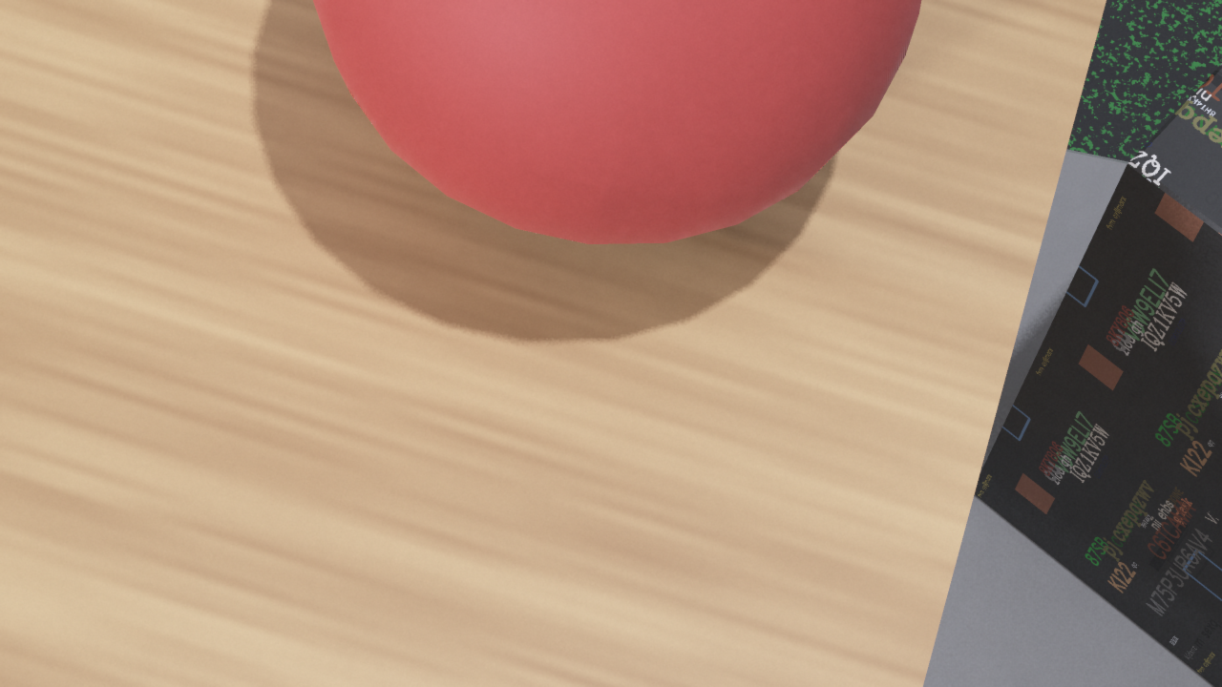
pixel (284, 163) depth value: 32.4 centimetres.
pixel (971, 32) z-depth: 34.0 centimetres.
camera range to pixel (445, 290): 31.8 centimetres.
depth gap pixel (1034, 329) vs pixel (233, 154): 42.8 centimetres.
measured depth of pixel (1142, 531): 68.5 centimetres.
